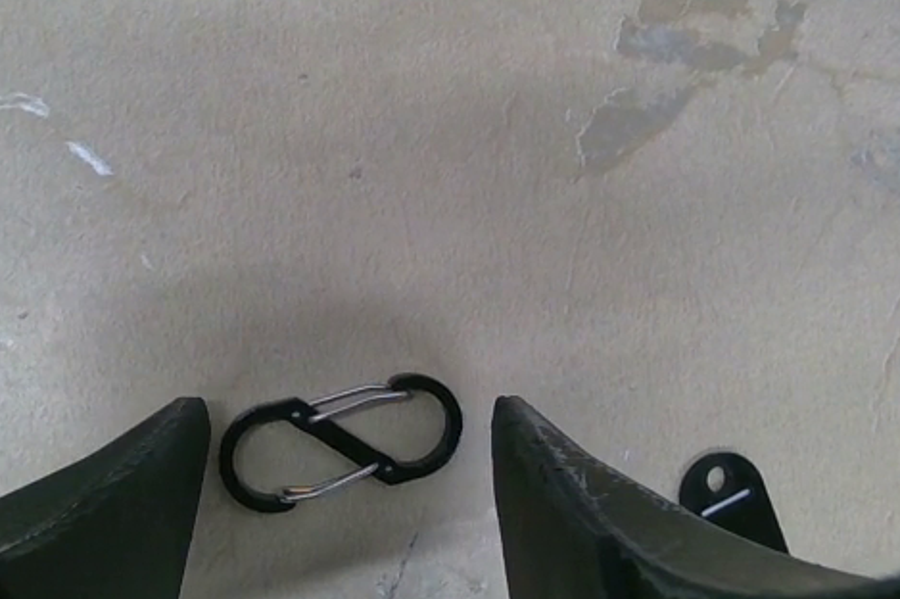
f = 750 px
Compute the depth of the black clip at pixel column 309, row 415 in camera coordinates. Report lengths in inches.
6 inches
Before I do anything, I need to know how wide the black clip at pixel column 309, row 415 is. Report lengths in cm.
2 centimetres
